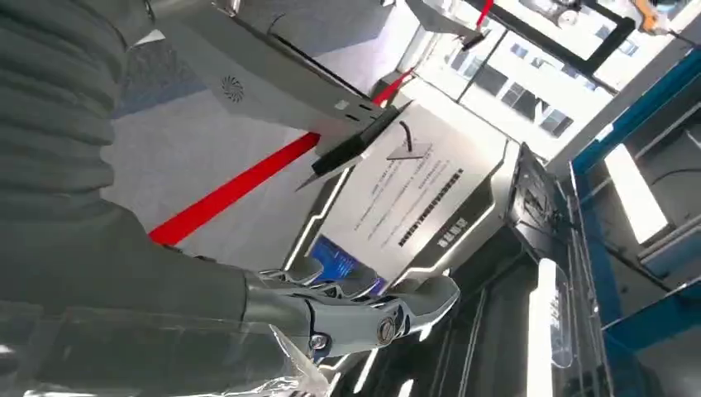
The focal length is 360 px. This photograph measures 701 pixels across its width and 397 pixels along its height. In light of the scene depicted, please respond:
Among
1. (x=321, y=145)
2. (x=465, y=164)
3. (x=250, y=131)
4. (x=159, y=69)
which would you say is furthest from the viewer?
(x=465, y=164)

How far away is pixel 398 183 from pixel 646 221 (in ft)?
11.36

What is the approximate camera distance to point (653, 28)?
148.1 centimetres

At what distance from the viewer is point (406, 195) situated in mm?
5533

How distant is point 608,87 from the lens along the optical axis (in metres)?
4.61

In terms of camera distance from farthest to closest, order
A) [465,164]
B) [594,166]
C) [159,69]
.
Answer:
[465,164]
[594,166]
[159,69]

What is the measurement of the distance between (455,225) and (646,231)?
10.753 ft

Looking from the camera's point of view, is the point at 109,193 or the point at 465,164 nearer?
the point at 109,193

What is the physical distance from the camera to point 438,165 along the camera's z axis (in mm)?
5126

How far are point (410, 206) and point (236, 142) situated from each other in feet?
11.50

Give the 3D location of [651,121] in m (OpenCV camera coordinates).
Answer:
(2.747, -0.722, 3.234)

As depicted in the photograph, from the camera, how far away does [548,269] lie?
243.3 cm

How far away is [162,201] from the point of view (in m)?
2.23

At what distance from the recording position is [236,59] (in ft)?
3.76

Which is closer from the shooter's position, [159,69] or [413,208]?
[159,69]

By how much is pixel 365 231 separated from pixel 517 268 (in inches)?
96.47

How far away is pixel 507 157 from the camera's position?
4.96m

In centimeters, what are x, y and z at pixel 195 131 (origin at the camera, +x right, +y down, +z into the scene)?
(-91.6, -40.6, 209.6)

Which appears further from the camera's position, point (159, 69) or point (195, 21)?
point (159, 69)

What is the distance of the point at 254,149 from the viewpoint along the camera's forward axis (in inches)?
116.47

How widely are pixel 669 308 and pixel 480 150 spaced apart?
3.32m

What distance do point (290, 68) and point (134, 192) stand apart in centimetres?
128.7

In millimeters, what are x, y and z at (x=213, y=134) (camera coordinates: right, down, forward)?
(-878, -425, 2275)
